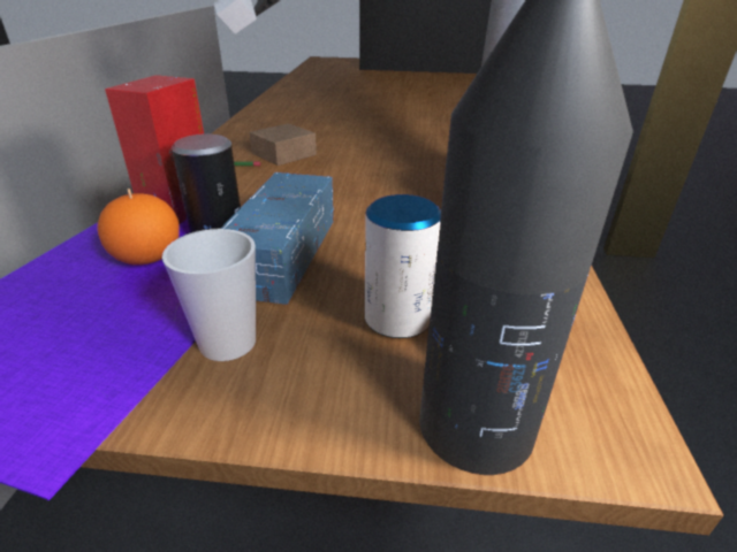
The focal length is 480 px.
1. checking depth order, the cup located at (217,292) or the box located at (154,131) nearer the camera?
the cup
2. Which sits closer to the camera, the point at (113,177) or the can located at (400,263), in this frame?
the can located at (400,263)
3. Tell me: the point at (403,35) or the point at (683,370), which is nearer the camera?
the point at (683,370)
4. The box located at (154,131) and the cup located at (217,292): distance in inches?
11.7 inches
